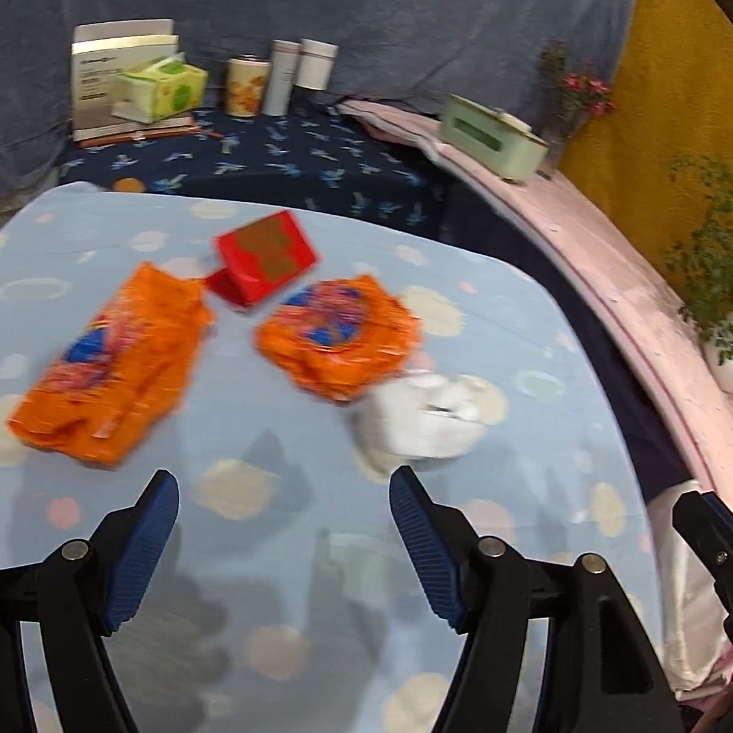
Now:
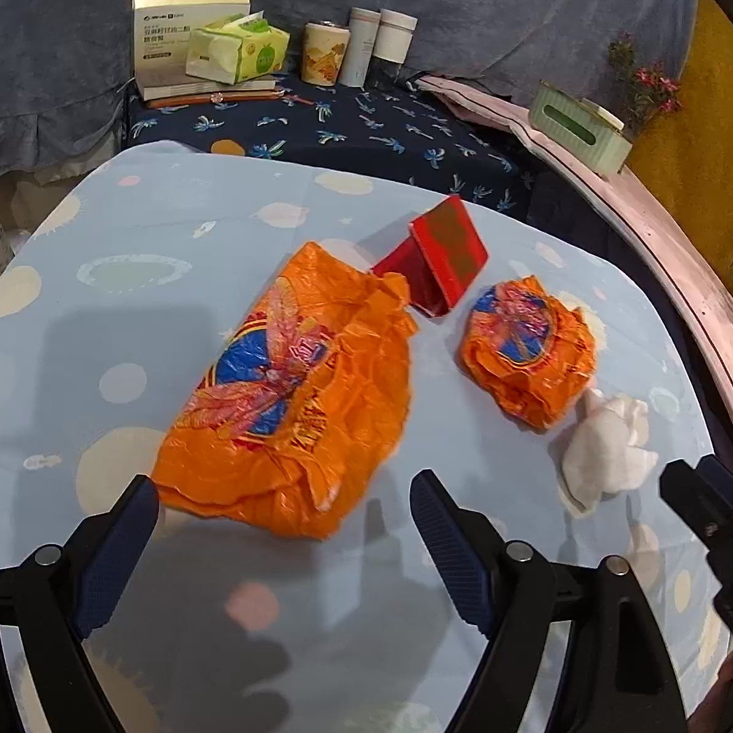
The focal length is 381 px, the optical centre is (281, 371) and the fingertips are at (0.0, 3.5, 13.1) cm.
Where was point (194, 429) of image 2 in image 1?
[46, 392]
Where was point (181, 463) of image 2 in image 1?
[31, 412]
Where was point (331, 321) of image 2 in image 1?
[150, 318]
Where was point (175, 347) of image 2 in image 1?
[48, 342]
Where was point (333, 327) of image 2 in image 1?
[153, 323]
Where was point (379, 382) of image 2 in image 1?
[174, 360]
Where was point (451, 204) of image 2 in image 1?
[276, 217]
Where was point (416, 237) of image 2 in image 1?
[221, 248]
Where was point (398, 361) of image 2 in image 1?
[190, 344]
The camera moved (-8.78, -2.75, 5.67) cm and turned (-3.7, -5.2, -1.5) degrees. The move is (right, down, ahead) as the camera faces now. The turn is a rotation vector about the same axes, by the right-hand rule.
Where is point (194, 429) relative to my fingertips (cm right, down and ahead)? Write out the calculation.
Same point in image 1: (46, 392)
Lens distortion: too large to triangulate
Estimated depth ~ 15.0 cm
Right of the camera = (x - centre x) * depth / focal length = (194 - 281) * 15.0 / 381 = -3.4 cm
Down from the camera = (y - centre y) * depth / focal length = (429 - 371) * 15.0 / 381 = 2.3 cm
From the fingertips = (right, down, depth) - fingertips = (-3.4, 2.3, 15.0) - (0.0, 3.5, 13.1) = (-3.4, -1.2, 1.9) cm
Between the fingers? no
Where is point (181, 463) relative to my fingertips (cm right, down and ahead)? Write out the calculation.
Same point in image 1: (31, 412)
Lens distortion: too large to triangulate
Estimated depth ~ 13.6 cm
Right of the camera ~ -3.8 cm
Down from the camera ~ 3.4 cm
From the fingertips = (right, down, depth) - fingertips = (-3.8, 3.4, 13.6) - (0.0, 3.5, 13.1) = (-3.8, -0.1, 0.5) cm
Between the fingers? maybe
